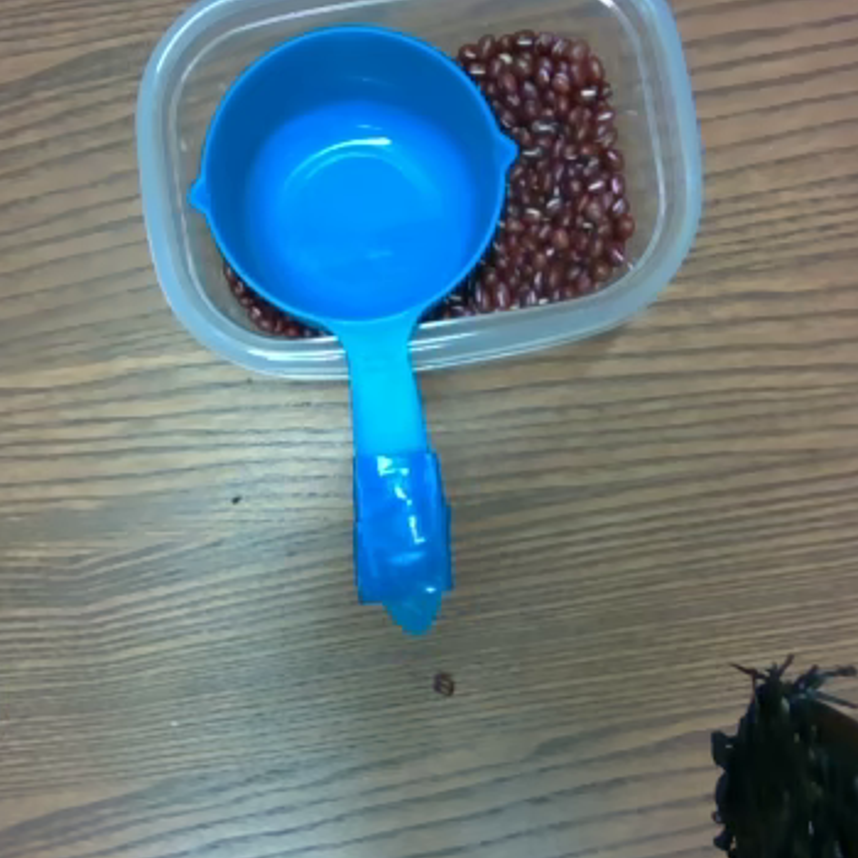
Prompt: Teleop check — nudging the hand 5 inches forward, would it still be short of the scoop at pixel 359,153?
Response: yes

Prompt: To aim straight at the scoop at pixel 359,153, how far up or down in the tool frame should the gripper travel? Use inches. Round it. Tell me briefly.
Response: 2 inches up in the wrist view.

